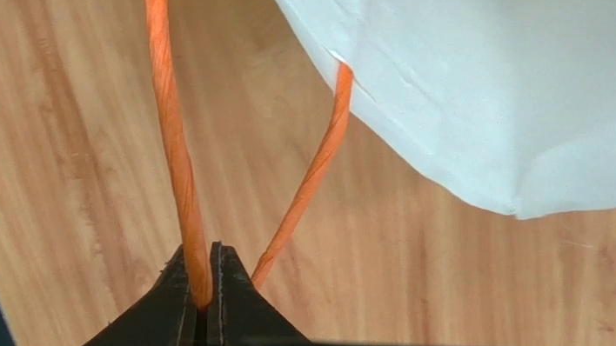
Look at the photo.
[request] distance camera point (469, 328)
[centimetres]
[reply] Close to 43.1 centimetres.
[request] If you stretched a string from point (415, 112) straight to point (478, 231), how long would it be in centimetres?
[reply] That's roughly 25.3 centimetres.
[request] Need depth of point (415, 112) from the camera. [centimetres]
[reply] Roughly 17.8 centimetres.
